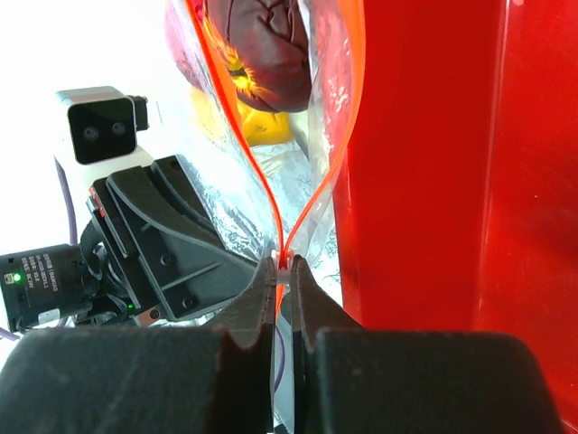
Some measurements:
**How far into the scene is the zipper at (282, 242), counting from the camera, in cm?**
14.2 cm.

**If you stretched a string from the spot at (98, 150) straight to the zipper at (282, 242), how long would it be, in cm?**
15.8 cm.

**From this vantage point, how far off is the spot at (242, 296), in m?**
0.101 m.

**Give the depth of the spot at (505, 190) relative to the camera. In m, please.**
0.157 m.

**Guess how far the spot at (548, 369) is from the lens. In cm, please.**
16.6 cm.

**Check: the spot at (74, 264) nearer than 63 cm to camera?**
Yes.

